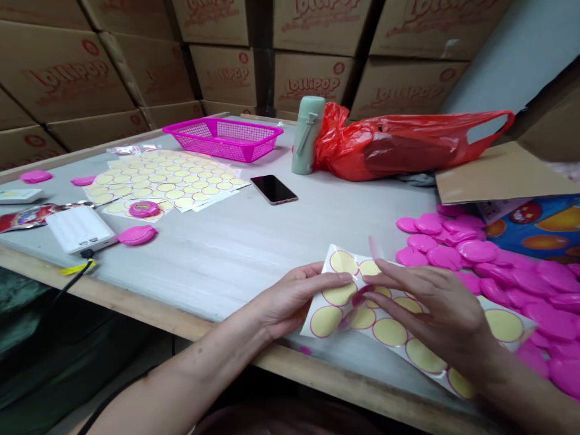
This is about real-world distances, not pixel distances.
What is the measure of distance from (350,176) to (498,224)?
360 mm

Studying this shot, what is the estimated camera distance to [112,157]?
60.0 cm

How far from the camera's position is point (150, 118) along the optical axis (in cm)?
119.2

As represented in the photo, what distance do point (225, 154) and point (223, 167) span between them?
8.2 centimetres

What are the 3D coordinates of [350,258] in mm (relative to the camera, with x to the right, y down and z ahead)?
(78, 70, 244)

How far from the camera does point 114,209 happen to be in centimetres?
41.6

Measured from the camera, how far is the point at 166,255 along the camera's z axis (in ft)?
1.104

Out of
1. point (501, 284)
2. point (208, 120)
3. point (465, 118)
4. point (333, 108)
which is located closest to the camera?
point (501, 284)

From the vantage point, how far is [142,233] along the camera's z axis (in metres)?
0.353

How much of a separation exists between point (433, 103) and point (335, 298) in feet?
4.878

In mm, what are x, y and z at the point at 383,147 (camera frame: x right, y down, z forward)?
(244, -245, 498)

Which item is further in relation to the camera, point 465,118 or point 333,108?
point 333,108

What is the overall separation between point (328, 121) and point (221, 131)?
46.8cm

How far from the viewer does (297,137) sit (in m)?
0.500

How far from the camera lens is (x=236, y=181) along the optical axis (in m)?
0.525

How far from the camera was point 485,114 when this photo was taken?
0.401 metres

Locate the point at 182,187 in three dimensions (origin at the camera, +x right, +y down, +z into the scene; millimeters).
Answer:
(-270, -99, 477)

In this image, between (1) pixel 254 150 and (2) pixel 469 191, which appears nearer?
(2) pixel 469 191

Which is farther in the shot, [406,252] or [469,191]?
[469,191]

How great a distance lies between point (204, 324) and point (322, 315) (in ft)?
0.501

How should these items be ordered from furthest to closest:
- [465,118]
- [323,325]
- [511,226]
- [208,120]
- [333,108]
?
[208,120] > [333,108] > [465,118] > [511,226] > [323,325]

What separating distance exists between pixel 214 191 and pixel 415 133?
53.4 centimetres

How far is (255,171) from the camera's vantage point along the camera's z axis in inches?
23.21
